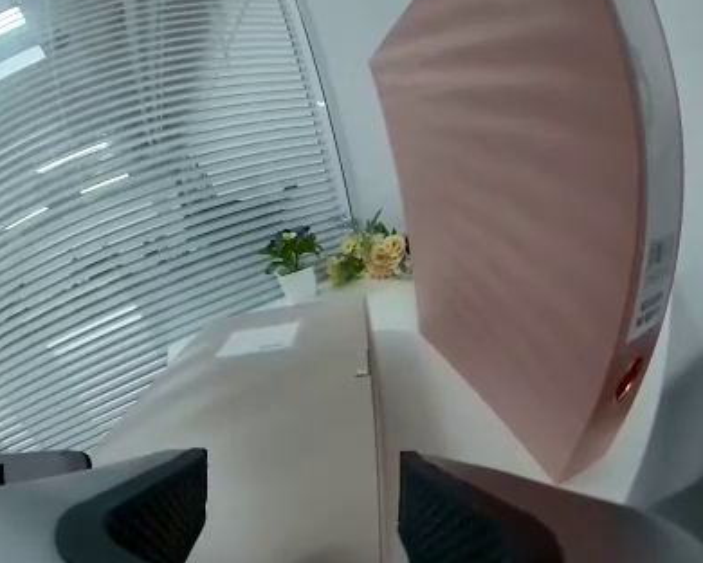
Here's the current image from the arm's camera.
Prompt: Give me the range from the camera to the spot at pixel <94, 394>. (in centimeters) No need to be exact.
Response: I'd estimate 38 cm.

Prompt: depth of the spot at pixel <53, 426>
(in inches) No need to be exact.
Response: It's 13 in away.

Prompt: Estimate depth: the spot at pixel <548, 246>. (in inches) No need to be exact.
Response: Roughly 5 in from the viewpoint.

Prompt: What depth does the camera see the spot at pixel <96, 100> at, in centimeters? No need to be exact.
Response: 34 cm, roughly.

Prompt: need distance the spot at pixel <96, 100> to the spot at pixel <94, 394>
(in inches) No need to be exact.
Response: I'd say 24 in.

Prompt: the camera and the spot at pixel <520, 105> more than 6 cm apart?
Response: Yep.

